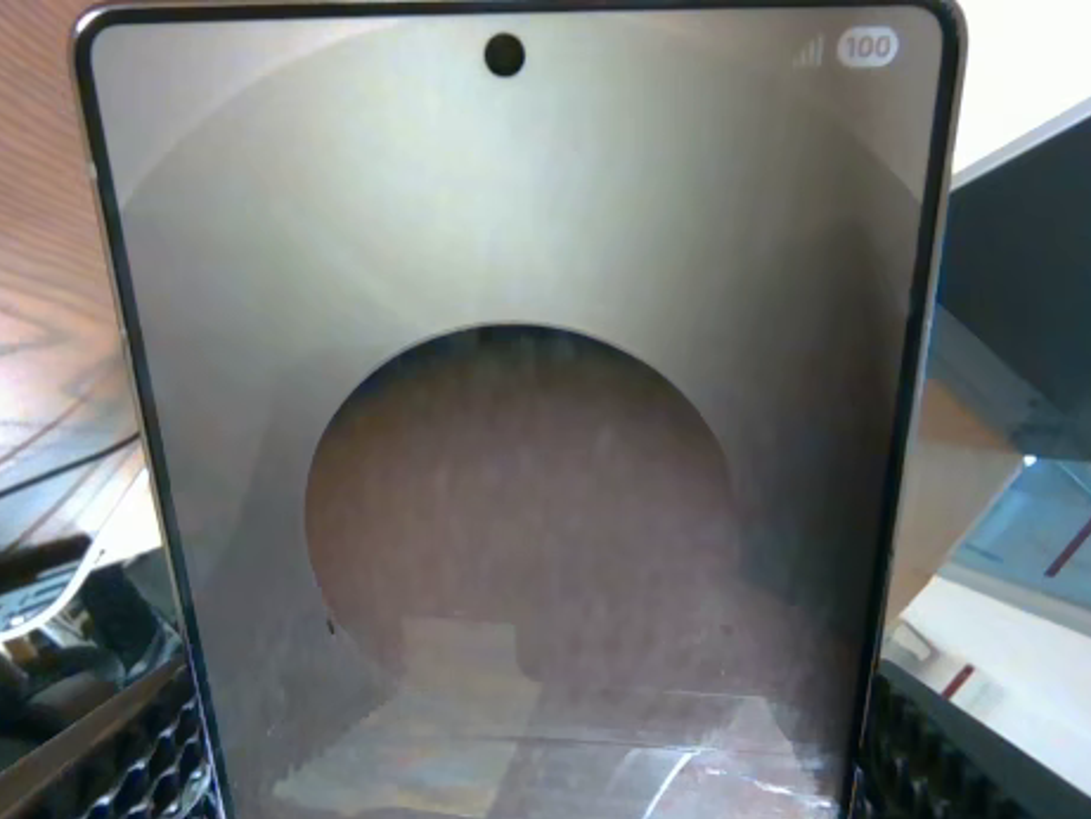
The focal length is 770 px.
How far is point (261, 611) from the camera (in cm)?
8.8
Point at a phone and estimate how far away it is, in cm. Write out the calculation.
Pixel: (526, 235)
Edges: (143, 428), (907, 423)
Size in pixels = √((907 − 143)² + (428 − 423)²) = 764 px
True size ≈ 8.0 cm
Distance = focal length × true size / size in pixels = 770 × 8.0 / 764 = 8.1 cm
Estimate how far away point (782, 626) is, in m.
0.086
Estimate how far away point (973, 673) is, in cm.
275.9
